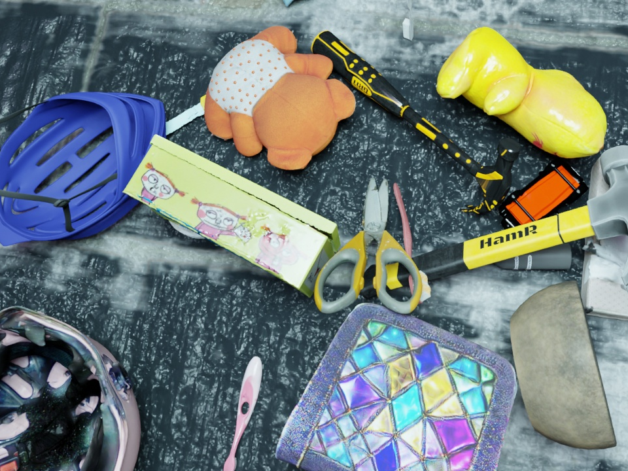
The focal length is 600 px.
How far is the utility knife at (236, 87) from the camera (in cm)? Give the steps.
Edge pixels: (259, 39), (167, 135)
Actual size across the line of sight ≈ 17.2 cm
Size in the image = √((259 - 167)² + (135 - 39)²) = 133 px
Depth = focal length × actual size / size in the image = 600 × 17.2 / 133 = 77.6 cm
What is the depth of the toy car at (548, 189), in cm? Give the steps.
Edge pixels: (504, 227), (576, 171)
Actual size across the line of sight ≈ 10.4 cm
Size in the image = √((576 - 504)² + (227 - 171)²) = 91 px
Depth = focal length × actual size / size in the image = 600 × 10.4 / 91 = 68.6 cm
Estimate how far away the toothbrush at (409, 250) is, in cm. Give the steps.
Edge pixels: (393, 185), (427, 299)
Actual size across the line of sight ≈ 13.3 cm
Size in the image = √((427 - 393)² + (299 - 185)²) = 119 px
Depth = focal length × actual size / size in the image = 600 × 13.3 / 119 = 67.1 cm
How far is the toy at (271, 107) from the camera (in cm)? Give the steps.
Edge pixels: (220, 60), (330, 142)
Actual size across the line of sight ≈ 16.6 cm
Size in the image = √((330 - 220)² + (142 - 60)²) = 137 px
Depth = focal length × actual size / size in the image = 600 × 16.6 / 137 = 72.7 cm
